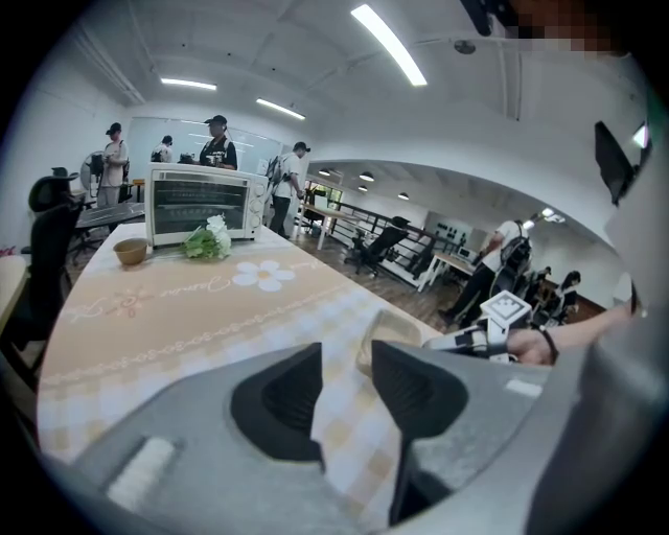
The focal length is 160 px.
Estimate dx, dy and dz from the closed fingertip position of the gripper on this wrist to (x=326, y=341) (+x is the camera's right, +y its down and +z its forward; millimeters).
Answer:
(-39, 96, 180)

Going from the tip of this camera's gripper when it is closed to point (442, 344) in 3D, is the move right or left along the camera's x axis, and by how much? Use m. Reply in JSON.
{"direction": "right", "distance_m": 0.154}

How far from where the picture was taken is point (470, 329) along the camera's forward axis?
199mm

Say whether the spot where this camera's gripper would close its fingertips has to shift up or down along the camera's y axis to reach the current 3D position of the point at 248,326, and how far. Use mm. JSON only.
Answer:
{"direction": "down", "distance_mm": 63}

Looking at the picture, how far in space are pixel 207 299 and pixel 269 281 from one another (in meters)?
0.164

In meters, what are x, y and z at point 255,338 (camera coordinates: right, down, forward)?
(-0.154, 0.130, 0.244)

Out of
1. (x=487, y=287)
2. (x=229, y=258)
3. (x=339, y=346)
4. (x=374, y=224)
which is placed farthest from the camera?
(x=374, y=224)

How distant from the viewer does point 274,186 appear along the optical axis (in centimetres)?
225.8

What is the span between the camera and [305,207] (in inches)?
126.49

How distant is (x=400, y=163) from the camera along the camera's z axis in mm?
2686

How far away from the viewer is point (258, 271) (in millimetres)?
436

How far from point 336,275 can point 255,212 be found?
0.402 metres

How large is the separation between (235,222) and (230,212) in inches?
1.61

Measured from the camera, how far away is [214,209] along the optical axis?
44.4cm

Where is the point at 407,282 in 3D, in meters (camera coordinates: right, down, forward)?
(1.177, 0.329, 2.757)

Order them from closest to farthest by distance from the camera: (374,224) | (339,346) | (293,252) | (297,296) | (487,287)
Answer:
(339,346) < (297,296) < (293,252) < (487,287) < (374,224)

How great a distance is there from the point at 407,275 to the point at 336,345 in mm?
2881

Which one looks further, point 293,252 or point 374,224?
point 374,224

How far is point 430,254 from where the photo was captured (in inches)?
104.42

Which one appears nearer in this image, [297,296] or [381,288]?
[297,296]

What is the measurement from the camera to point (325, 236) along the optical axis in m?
4.057

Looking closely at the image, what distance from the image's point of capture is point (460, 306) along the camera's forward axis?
5.868 ft

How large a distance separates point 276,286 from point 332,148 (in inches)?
189.80

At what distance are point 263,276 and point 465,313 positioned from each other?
2526mm

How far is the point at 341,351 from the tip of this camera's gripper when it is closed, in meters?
0.199

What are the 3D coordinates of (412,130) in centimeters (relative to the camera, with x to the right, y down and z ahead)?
(134.1, -260.1, 234.7)

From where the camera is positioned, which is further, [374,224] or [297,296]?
[374,224]
